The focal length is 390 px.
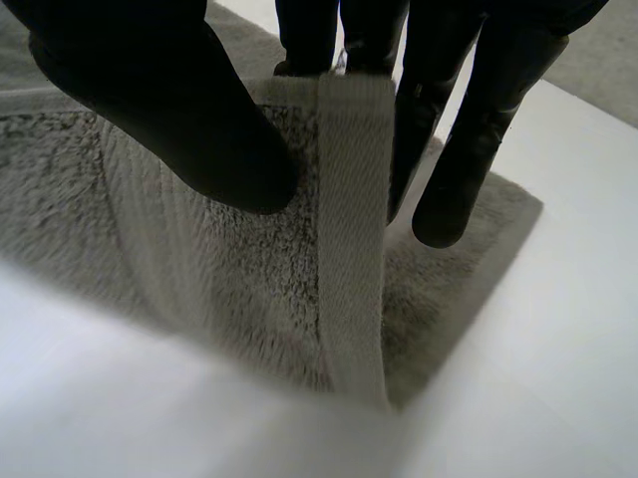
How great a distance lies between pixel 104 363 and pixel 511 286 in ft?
0.796

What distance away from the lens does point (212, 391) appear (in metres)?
0.174

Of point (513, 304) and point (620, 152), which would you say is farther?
point (620, 152)

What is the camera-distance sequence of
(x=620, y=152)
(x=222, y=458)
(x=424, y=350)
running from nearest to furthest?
(x=222, y=458) → (x=424, y=350) → (x=620, y=152)

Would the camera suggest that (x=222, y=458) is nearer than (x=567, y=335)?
Yes

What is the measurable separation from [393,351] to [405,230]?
0.314 feet

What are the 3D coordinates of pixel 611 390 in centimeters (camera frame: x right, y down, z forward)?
(17.1, 9.0, 22.5)

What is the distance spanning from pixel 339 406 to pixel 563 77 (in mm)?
642

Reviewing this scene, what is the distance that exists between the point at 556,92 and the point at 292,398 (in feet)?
2.043

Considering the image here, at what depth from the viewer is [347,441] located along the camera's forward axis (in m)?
0.174

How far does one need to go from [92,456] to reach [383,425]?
12.3 cm

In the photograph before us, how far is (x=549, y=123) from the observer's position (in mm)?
500

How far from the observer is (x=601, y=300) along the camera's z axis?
27.0 centimetres

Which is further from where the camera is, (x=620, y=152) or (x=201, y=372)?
(x=620, y=152)

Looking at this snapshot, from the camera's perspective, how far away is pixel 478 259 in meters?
0.273

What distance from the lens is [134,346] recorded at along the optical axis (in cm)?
17.9

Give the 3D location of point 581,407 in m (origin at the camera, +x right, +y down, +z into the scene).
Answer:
(0.147, 0.095, 0.214)

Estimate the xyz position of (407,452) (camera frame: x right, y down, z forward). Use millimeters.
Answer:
(42, 99, 178)

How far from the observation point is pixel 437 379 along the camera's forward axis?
0.675 ft

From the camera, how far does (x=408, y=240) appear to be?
0.895 feet

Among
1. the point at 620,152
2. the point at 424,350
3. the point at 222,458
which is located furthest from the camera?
the point at 620,152

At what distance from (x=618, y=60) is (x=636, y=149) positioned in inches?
5.62

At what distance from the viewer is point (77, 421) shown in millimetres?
158
